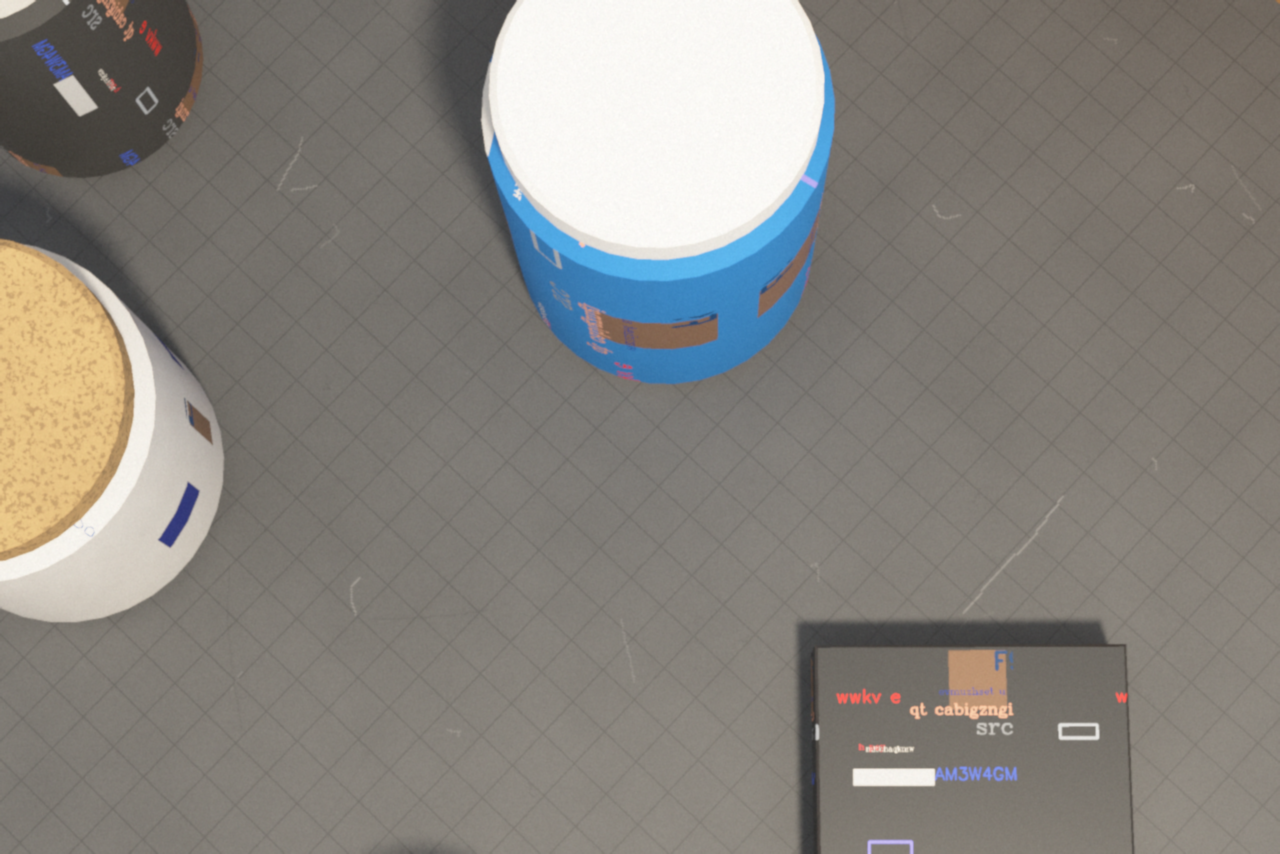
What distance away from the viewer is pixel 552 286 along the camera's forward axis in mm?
628

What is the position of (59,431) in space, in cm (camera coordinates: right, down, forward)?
(-14.3, 0.1, 58.8)

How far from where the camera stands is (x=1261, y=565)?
2.255 ft

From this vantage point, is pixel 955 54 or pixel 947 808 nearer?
pixel 947 808

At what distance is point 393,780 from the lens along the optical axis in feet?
2.239

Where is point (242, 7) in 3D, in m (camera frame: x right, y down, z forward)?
(-0.121, -0.128, 0.728)

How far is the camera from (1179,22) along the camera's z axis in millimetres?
719

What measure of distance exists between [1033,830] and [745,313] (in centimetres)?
16.1

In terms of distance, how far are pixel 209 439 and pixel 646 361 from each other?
0.413ft

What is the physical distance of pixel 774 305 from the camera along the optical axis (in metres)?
0.655

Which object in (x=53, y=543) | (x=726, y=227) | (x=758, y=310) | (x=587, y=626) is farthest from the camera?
(x=587, y=626)

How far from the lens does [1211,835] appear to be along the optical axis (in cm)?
67.3

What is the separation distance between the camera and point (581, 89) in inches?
22.34

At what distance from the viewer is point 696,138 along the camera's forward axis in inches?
22.22

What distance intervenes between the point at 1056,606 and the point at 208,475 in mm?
245

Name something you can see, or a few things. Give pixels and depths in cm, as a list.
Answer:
- jar (661, 174): 56.3 cm

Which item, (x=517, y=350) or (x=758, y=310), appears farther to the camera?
(x=517, y=350)

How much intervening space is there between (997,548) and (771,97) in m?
0.183
